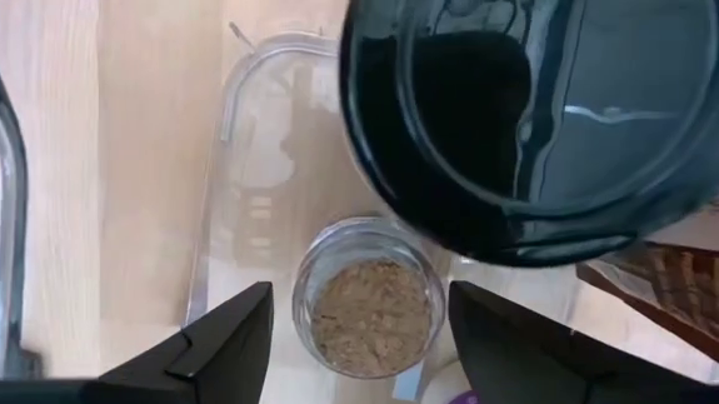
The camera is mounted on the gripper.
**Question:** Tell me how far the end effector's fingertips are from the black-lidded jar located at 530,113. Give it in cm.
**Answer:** 7.6

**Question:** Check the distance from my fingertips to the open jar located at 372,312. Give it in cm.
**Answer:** 1.3

